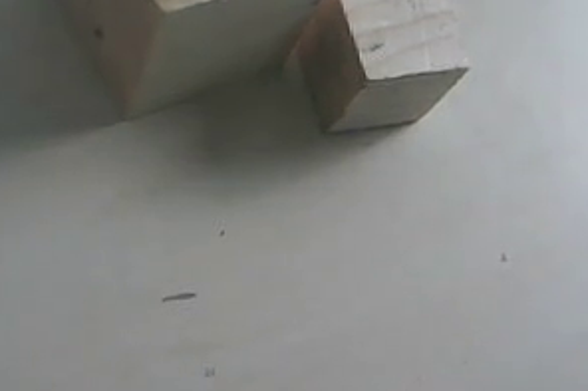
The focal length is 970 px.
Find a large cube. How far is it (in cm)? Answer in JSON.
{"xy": [179, 14], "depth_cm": 33.8}
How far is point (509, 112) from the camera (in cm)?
46.0
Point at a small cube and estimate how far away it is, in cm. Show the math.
Position in the image: (378, 56)
Endpoints: (292, 59), (460, 40)
Span in pixels = √((460 - 292)² + (59 - 40)²) = 169 px
Physical span ≈ 7.4 cm
Distance from the camera = focal length × physical span / span in pixels = 970 × 7.4 / 169 = 42.5 cm
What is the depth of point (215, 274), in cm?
38.9
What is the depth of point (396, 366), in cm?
39.9
